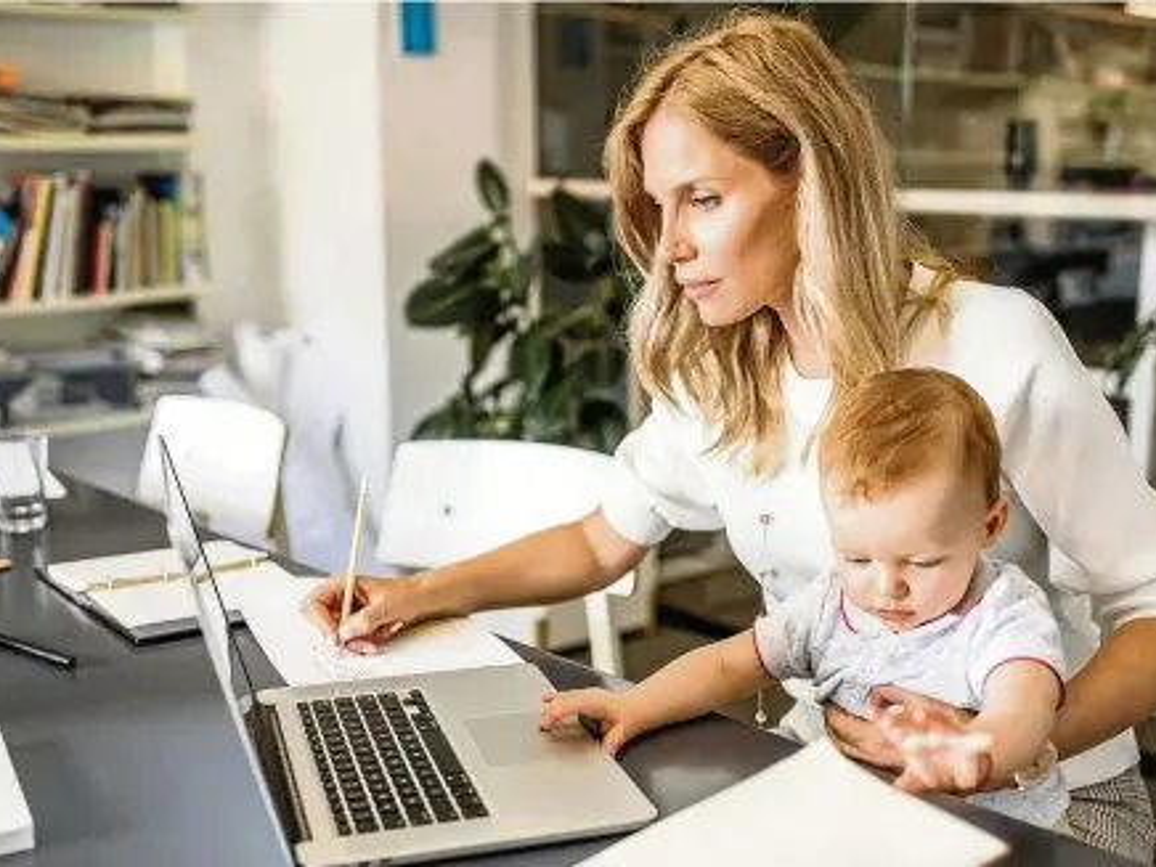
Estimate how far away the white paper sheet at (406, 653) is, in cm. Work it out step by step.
Edge pixels: (241, 609), (520, 660)
Physical span ≈ 29.1 cm
Apparent span = √((520 - 241)² + (660 - 609)²) = 284 px
Focal length ≈ 1450 px
Distance = focal length × physical span / apparent span = 1450 × 29.1 / 284 = 148.6 cm
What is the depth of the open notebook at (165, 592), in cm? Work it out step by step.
Edge pixels: (74, 603), (289, 572)
Physical span ≈ 26.1 cm
Apparent span = √((289 - 74)² + (603 - 572)²) = 217 px
Distance = focal length × physical span / apparent span = 1450 × 26.1 / 217 = 174.4 cm
